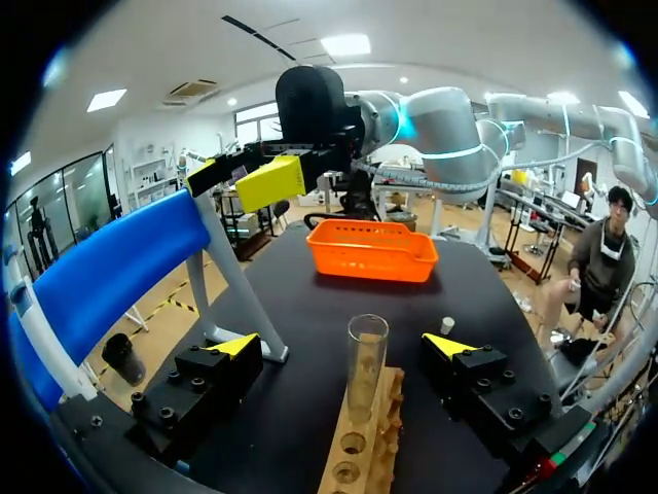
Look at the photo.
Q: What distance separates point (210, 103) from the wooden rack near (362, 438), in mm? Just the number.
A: 5498
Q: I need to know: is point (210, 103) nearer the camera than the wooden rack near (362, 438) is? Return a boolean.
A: false
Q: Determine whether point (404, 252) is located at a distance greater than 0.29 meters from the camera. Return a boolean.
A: true
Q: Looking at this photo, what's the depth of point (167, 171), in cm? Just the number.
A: 323.6
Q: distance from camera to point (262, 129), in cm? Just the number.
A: 498.4
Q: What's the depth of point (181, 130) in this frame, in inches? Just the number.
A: 130.4
